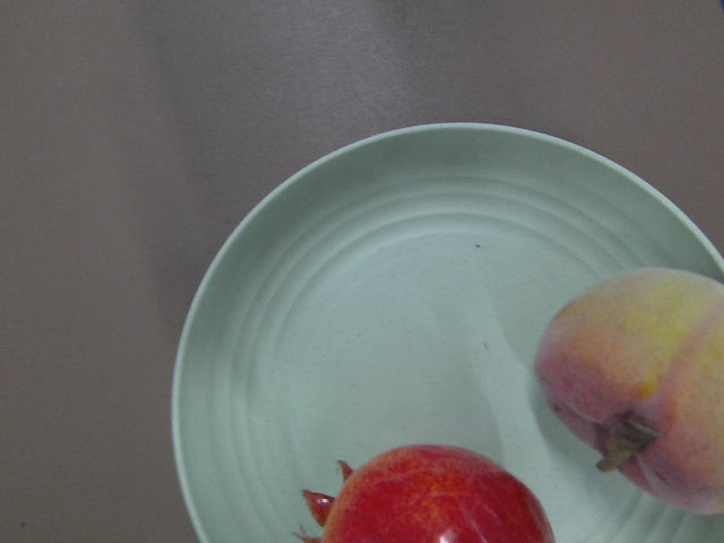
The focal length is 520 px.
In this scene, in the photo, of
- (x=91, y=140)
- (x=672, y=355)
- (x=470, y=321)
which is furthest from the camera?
(x=91, y=140)

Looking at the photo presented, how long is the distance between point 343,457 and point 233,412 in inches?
2.00

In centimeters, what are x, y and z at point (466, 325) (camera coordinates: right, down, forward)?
(4.5, 2.4, 22.5)

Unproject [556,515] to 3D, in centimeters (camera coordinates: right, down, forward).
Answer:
(8.0, 10.2, 21.5)

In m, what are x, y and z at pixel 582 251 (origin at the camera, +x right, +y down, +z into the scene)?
(0.093, -0.008, 0.220)

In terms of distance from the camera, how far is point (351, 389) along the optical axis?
0.227 metres

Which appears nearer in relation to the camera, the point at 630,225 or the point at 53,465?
the point at 630,225

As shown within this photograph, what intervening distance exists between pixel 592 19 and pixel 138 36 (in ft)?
0.704

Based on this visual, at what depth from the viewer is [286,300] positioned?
9.00 inches

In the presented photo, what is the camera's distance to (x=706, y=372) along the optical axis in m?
0.144

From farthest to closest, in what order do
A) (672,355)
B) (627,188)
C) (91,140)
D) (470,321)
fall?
(91,140) → (470,321) → (627,188) → (672,355)

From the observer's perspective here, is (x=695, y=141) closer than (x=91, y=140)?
Yes

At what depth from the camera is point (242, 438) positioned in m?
0.222

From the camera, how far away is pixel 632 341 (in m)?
0.154

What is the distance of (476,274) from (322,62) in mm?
122

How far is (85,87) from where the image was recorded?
10.12 inches

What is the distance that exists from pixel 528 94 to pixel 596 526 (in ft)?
0.613

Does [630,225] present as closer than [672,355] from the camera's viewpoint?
No

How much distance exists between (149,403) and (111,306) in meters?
0.050

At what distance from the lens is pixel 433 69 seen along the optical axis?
24.0 cm

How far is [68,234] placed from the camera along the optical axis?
252 mm

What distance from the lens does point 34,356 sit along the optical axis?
25.0 cm

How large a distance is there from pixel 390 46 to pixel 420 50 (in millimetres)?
14
